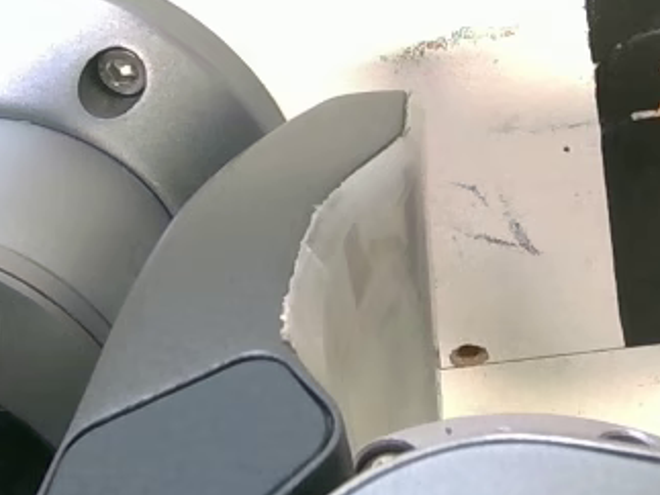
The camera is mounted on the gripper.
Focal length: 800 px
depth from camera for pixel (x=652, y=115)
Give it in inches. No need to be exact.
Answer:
6 in.
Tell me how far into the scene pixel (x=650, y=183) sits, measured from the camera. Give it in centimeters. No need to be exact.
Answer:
I'd say 17 cm.
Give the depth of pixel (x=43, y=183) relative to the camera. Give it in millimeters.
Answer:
Approximately 141 mm.
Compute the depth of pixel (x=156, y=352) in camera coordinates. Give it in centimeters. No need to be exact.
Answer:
8 cm, roughly.
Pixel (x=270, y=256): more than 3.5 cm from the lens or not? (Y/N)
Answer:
Y
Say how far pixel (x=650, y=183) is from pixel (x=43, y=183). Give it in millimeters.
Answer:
It comes to 122 mm.
